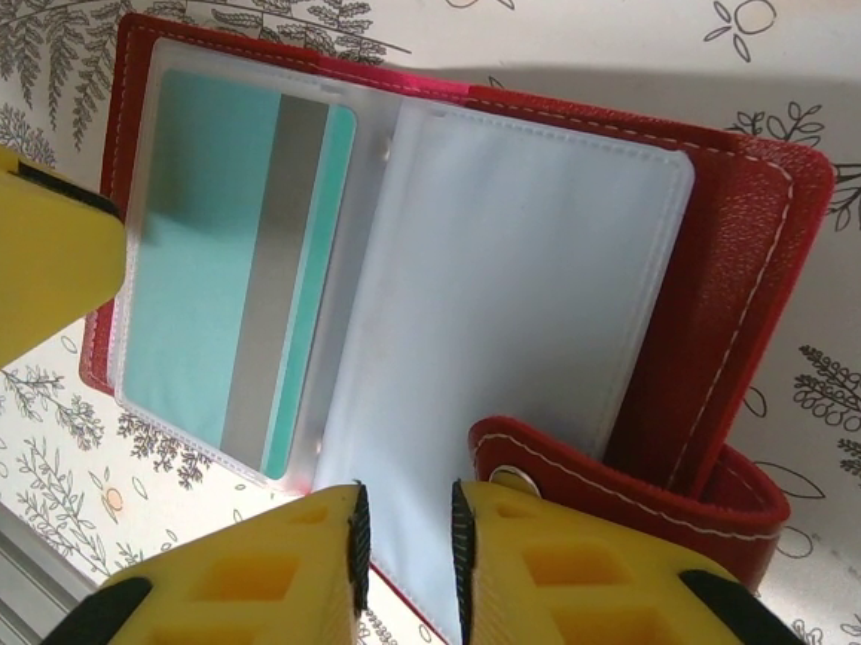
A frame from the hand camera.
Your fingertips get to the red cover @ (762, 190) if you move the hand 5.1 centimetres to the right, 4.9 centimetres up and 1.3 centimetres forward.
